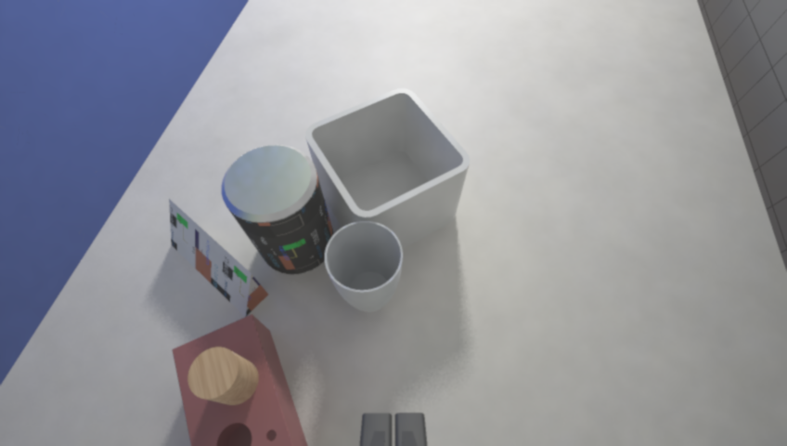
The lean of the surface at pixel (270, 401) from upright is 90 degrees.
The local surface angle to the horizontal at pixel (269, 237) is 90 degrees.
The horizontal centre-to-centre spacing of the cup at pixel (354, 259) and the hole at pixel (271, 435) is 13 cm.
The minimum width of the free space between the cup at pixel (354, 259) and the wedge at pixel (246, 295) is 7 cm.
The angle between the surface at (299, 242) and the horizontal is 90 degrees.
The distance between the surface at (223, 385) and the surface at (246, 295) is 11 cm.
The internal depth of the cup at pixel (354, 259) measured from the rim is 8 cm.
